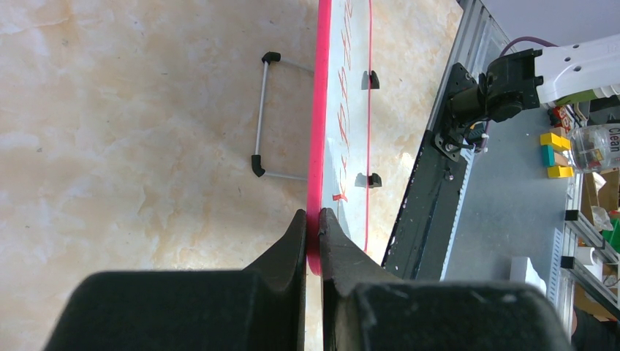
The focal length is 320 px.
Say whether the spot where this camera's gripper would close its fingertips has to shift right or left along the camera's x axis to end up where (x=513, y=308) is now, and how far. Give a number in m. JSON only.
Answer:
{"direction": "right", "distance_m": 0.021}

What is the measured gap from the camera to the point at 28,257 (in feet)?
0.82

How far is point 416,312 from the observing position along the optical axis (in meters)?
0.03

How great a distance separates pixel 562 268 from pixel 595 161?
0.28m

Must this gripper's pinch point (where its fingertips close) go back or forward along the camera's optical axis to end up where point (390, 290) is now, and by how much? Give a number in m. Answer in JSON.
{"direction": "back", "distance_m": 0.115}

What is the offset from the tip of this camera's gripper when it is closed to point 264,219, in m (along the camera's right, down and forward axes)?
(-0.058, 0.031, 0.214)

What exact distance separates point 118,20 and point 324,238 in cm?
33.4

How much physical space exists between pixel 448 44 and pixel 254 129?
465 mm

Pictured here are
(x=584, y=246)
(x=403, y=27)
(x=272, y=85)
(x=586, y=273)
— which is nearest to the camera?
(x=272, y=85)

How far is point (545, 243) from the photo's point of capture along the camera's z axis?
0.72 meters

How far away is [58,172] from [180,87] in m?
0.14

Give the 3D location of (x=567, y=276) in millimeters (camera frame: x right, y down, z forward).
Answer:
(611, 245, 755)

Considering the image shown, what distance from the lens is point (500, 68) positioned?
1.568 feet

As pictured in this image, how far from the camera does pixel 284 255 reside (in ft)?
0.30

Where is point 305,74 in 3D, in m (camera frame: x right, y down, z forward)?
(-0.013, -0.134, 0.422)

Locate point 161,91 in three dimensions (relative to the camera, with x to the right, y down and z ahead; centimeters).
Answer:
(-15.7, -8.7, 32.2)

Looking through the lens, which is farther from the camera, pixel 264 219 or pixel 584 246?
pixel 584 246

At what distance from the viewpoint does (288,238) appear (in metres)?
0.11

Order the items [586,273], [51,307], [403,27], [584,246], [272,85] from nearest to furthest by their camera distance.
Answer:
[51,307] → [272,85] → [403,27] → [586,273] → [584,246]

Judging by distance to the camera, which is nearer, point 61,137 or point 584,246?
point 61,137

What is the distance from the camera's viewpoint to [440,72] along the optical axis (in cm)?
59.0

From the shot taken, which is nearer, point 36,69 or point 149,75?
point 36,69

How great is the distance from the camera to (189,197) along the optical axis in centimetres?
32.3

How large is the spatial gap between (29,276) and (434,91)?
599mm

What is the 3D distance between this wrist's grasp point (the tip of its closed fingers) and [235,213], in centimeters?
21.7

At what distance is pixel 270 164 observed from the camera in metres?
0.38

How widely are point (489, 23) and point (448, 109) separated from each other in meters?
0.32
